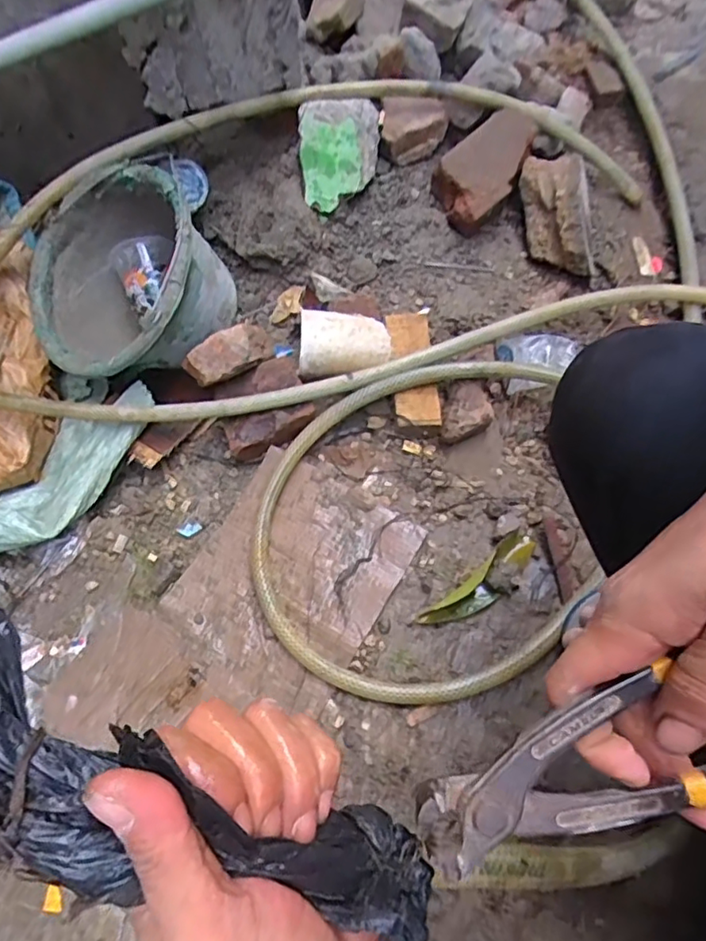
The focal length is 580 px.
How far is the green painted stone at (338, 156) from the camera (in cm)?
80.9
